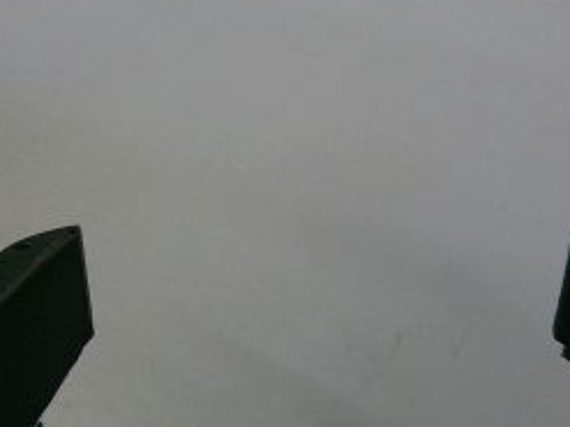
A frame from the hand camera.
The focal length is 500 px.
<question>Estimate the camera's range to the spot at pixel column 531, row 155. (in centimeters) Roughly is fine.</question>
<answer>23 centimeters</answer>
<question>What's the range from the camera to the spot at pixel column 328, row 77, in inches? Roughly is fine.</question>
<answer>11 inches</answer>
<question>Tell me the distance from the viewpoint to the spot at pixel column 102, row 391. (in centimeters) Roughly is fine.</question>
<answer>15 centimeters</answer>
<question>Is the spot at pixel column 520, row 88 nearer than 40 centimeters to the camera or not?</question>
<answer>yes</answer>
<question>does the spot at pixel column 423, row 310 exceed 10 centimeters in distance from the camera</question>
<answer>yes</answer>
